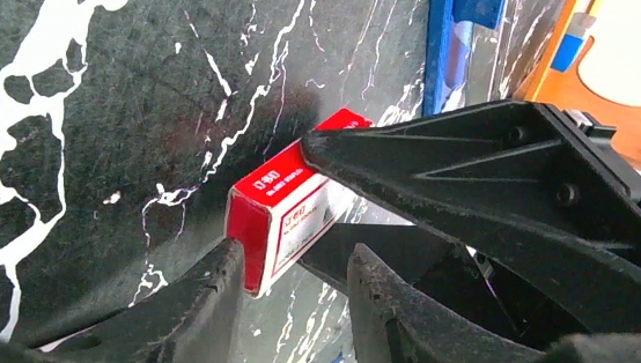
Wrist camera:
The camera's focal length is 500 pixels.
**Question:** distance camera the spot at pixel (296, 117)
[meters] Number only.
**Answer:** 0.177

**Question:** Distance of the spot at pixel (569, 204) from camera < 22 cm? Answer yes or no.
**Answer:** Yes

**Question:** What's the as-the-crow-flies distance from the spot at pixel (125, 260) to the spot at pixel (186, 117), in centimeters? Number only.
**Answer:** 4.3

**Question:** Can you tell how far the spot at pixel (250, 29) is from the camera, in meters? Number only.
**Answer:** 0.132

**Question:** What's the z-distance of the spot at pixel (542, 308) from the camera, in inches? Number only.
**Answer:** 6.6

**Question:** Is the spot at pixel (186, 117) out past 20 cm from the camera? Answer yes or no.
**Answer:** No

